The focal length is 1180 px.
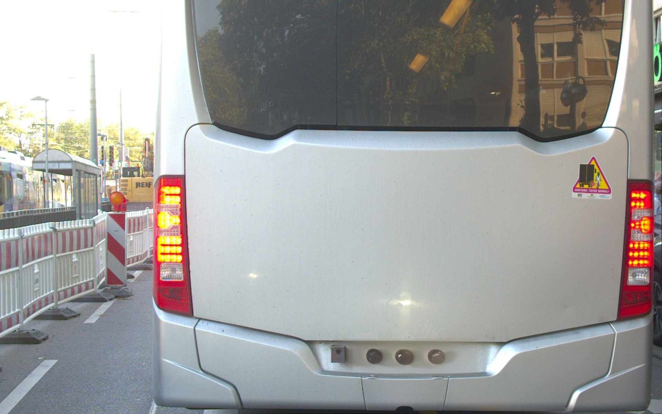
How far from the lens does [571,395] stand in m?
5.73

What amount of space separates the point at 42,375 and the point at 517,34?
553 centimetres

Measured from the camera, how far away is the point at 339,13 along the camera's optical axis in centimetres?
567

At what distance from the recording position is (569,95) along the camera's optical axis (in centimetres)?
572

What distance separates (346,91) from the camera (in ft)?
18.6

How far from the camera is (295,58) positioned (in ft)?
18.8

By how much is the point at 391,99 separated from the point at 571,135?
0.89 m

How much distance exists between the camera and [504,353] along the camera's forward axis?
573 cm

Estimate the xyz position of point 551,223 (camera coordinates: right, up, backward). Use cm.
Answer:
(107, -10, -569)

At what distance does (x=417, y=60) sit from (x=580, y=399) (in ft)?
5.95

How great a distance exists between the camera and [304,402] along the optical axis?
5.75 meters

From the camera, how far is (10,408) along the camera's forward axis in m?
8.12

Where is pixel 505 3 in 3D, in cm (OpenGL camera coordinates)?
(85, 95, -570)

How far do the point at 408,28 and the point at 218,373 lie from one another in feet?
6.20

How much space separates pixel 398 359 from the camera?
5661mm

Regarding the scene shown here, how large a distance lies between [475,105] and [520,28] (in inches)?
16.9

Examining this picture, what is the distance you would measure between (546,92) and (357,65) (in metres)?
0.92

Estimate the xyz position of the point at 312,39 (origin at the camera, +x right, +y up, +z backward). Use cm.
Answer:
(-8, 78, -567)
